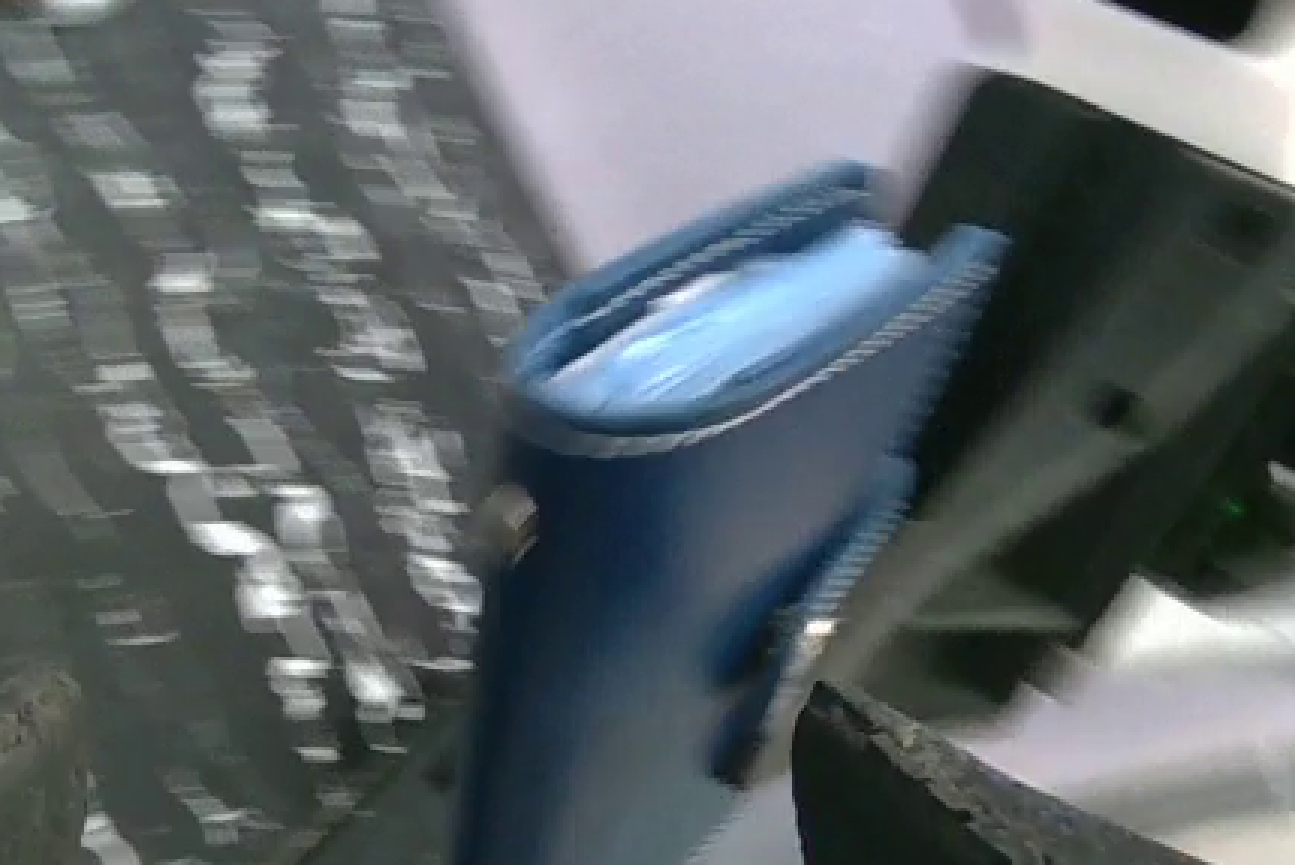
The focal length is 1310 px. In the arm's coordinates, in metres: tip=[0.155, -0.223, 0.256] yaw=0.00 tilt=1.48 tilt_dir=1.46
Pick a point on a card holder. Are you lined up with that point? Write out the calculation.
Card holder: at (730, 369)
Spot straight below the gripper: (434, 688)
Error right in the picture ≈ -0.013 m, after correcting for the viewing angle (in raw pixels, the point is right of the landing spot)
Error up in the picture ≈ 0.015 m
Picture right, in the arm's axes = (cos(yaw), sin(yaw)) = (cos(0.00), sin(0.00)) = (1.000, 0.000)
Picture up, in the arm's axes = (-sin(yaw), cos(yaw)) = (0.000, 1.000)
Move = error right · picture right + error up · picture up = -0.013 · (1.000, 0.000) + 0.015 · (0.000, 1.000) = (-0.013, 0.015) m
New position = tip + move = (0.155, -0.223) + (-0.013, 0.015) = (0.142, -0.208) m
Distance to move = √((-0.013)² + 0.015²) = 0.01985 m
Lined up (within 0.02 m)? 0.01985 < 0.02, so yes
